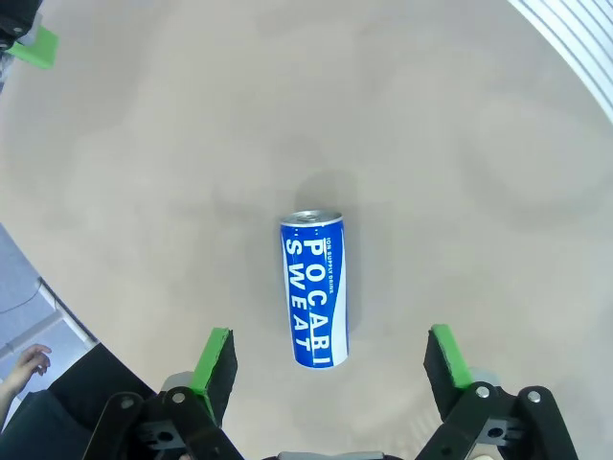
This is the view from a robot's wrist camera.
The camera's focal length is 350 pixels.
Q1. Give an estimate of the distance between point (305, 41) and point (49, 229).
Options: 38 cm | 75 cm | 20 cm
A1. 38 cm

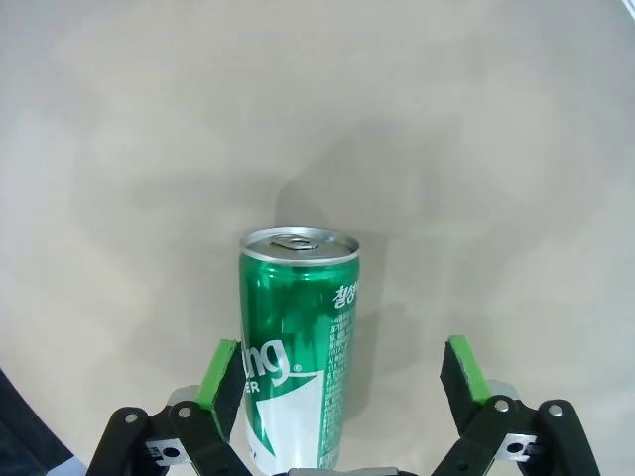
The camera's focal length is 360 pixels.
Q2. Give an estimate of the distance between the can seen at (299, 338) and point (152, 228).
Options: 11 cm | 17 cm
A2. 11 cm

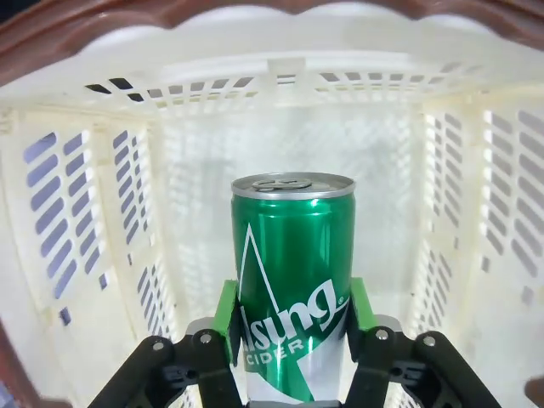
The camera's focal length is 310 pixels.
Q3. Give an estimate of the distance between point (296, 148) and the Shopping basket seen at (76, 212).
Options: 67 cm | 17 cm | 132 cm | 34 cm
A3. 17 cm

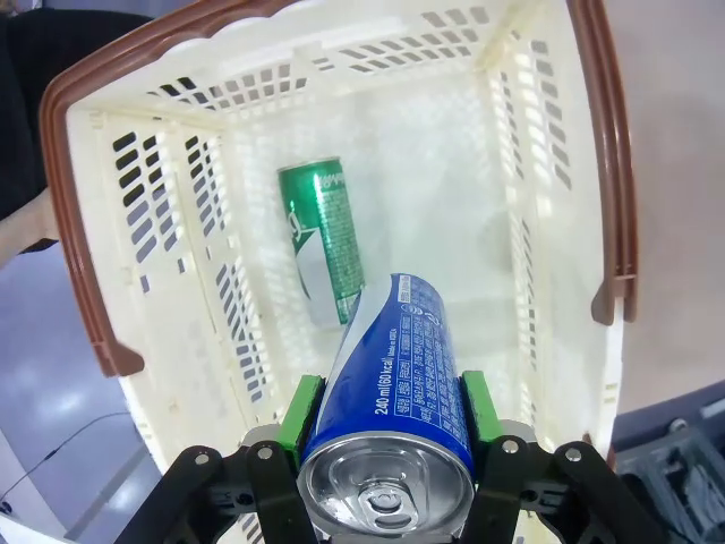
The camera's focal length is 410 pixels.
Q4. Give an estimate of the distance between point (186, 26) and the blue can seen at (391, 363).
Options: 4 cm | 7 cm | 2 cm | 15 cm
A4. 15 cm

